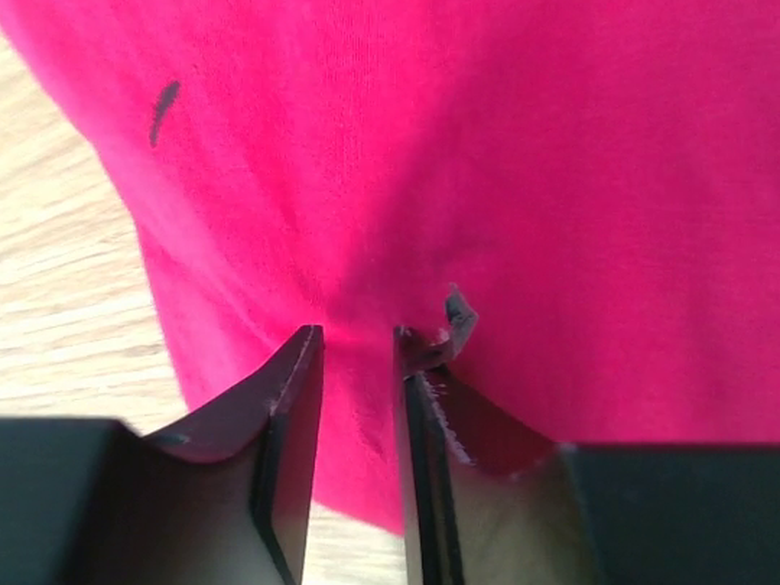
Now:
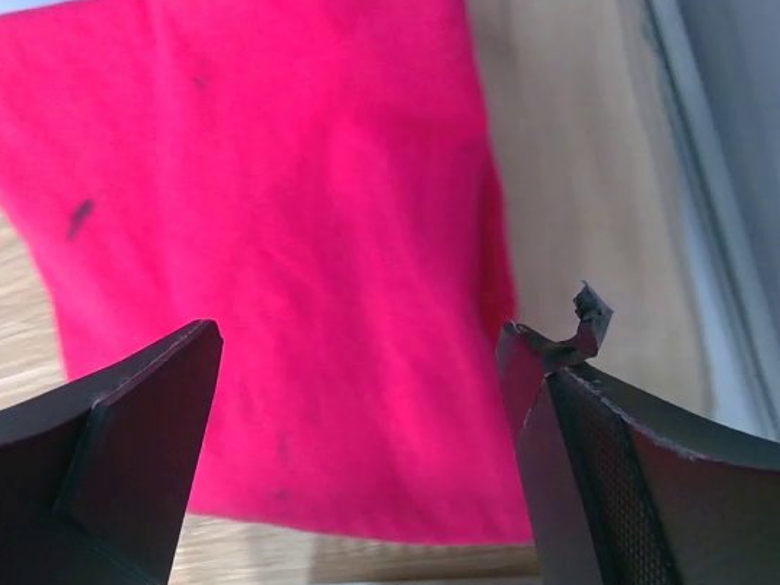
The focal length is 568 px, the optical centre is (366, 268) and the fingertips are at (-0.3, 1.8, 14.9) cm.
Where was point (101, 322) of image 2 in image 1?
[204, 259]
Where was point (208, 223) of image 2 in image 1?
[363, 111]
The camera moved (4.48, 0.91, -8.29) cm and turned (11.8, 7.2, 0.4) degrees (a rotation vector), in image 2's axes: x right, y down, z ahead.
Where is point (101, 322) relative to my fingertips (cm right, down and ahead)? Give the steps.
Same point in image 1: (204, 259)
Lens distortion: small
Corrected for the turn = (204, 259) rotated by (-11.8, -7.2, -0.4) degrees = (120, 381)
Disparity in y = 381 - 322 = 59 px
Pixels from centre = 381 - 268 = 113 px
Depth = (focal length · move down - pixels from centre · move ahead) / disparity = (568 · 0.91 - 113 · (-8.29)) / 59 = (516.88 - (-936.77)) / 59 = 1453.65 / 59 = 24.6 cm
Right of the camera = (x - centre x) · depth / focal length = (101 - 366) · 24.6 / 568 = -11.5 cm
Down from the camera = (y - centre y) · depth / focal length = (322 - 268) · 24.6 / 568 = 2.3 cm
Offset = (right, down, depth) - fingertips = (-11.5, 2.3, 24.6) - (-0.3, 1.8, 14.9) = (-11.2, 0.5, 9.7) cm
Between the fingers? no
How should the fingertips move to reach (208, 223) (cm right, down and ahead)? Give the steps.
Same point in image 1: (363, 111)
Lens distortion: small
Corrected for the turn = (363, 111) rotated by (-11.8, -7.2, -0.4) degrees = (292, 231)
Disparity in x = 292 - 208 = 84 px
Pixels from centre = 292 - 366 = -74 px
Depth = (focal length · move right - pixels from centre · move ahead) / disparity = (568 · 4.48 - (-74) · (-8.29)) / 84 = (2544.64 - 613.46) / 84 = 1931.18 / 84 = 23.0 cm
Right of the camera = (x - centre x) · depth / focal length = (208 - 366) · 23.0 / 568 = -6.4 cm
Down from the camera = (y - centre y) · depth / focal length = (223 - 268) · 23.0 / 568 = -1.8 cm
Offset = (right, down, depth) - fingertips = (-6.4, -1.8, 23.0) - (-0.3, 1.8, 14.9) = (-6.1, -3.6, 8.1) cm
Between the fingers? no
